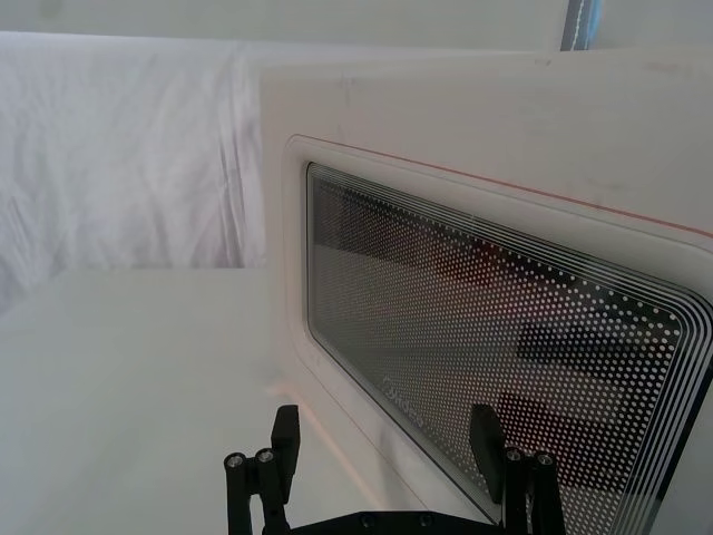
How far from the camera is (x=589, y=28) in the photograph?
0.831m

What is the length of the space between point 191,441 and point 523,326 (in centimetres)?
27.0

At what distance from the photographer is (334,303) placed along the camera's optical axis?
0.285 m

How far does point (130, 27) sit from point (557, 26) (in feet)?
2.592

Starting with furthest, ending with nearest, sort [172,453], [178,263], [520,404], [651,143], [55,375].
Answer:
[178,263]
[55,375]
[172,453]
[520,404]
[651,143]

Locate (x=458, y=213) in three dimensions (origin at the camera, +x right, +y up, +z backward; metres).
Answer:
(0.039, 0.022, -0.176)

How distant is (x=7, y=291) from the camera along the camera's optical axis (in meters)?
0.677

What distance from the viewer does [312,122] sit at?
0.824ft

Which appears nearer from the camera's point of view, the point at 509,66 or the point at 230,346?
the point at 509,66

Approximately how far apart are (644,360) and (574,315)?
23 mm

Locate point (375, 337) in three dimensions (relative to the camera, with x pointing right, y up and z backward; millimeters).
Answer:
(9, -39, -251)

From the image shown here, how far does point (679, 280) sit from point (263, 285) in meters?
0.503

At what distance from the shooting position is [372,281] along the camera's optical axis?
0.793ft

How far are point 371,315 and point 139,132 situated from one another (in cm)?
52.3

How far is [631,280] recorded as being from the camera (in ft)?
0.408

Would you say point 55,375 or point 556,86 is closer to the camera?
point 556,86

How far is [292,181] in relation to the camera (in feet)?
0.955

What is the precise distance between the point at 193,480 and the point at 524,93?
302mm

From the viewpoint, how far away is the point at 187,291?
1.801ft

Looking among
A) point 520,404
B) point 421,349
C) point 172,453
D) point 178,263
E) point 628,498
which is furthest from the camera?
point 178,263

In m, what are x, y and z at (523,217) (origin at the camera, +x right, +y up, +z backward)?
(0.054, 0.017, -0.145)

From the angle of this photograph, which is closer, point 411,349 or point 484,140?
point 484,140

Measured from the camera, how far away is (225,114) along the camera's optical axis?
61.2 cm
